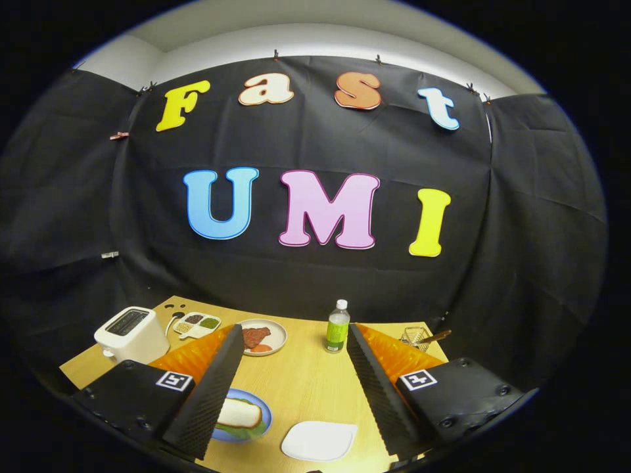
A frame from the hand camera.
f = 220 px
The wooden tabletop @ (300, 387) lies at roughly 40.5 cm from the camera.
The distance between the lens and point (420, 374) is 6.8 cm.
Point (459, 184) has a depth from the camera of 71.1 cm.
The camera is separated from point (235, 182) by 73.9 cm.
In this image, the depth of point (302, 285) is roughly 80.1 cm.
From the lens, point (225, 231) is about 77.7 cm away.
